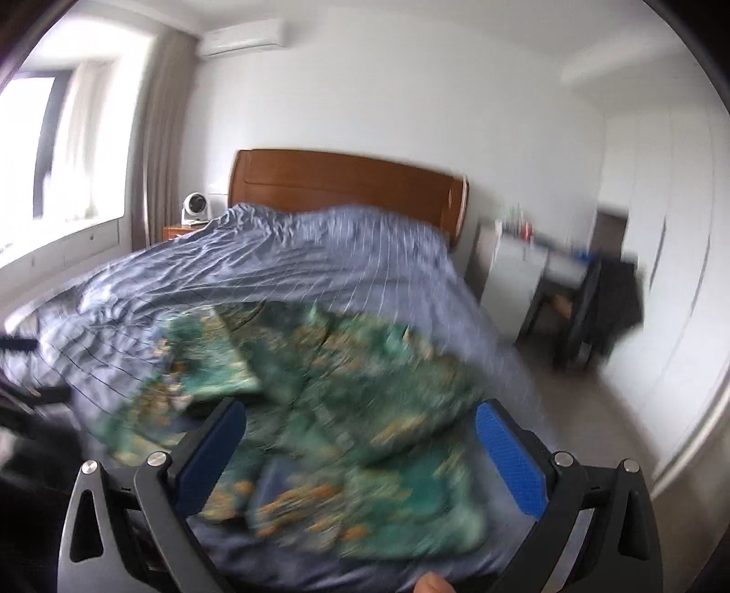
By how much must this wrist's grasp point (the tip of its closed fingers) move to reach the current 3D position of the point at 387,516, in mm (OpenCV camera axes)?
(28, 195, 130)

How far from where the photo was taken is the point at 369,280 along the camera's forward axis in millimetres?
1054

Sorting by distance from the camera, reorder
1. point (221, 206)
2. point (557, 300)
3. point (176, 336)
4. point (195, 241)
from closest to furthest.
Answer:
point (176, 336), point (195, 241), point (557, 300), point (221, 206)

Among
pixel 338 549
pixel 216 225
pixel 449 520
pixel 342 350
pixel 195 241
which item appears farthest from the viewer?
pixel 216 225

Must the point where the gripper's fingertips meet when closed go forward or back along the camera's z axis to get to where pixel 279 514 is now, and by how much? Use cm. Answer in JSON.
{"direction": "forward", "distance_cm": 11.1}

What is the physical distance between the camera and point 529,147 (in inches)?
63.64

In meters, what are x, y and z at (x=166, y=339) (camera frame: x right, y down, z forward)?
(-0.354, 0.045, 0.416)

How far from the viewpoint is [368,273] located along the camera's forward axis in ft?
3.779

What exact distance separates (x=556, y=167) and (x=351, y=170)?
168.7 cm

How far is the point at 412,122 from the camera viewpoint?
5.436 feet

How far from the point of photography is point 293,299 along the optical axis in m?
0.790

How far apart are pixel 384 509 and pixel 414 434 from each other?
11.6 cm

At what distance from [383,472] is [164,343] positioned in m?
0.416

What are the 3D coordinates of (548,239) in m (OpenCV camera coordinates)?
(1.560, -0.628, 1.909)

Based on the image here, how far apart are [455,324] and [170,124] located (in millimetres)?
2610

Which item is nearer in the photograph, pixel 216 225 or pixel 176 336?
pixel 176 336

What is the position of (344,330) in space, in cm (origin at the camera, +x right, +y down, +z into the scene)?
(-4.1, 3.8, 65.3)

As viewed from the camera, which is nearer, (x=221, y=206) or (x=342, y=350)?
(x=342, y=350)

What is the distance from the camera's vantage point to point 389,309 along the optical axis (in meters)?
0.847

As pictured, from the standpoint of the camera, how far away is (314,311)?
69.2cm

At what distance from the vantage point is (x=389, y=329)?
26.41 inches

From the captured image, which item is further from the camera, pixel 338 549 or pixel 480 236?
pixel 480 236

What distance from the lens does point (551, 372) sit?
5.163ft

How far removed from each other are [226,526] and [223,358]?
29.5 centimetres

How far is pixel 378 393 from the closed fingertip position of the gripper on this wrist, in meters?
0.336

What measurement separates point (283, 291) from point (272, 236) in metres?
0.759

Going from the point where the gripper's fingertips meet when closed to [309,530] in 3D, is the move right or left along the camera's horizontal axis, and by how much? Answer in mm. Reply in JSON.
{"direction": "left", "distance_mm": 58}
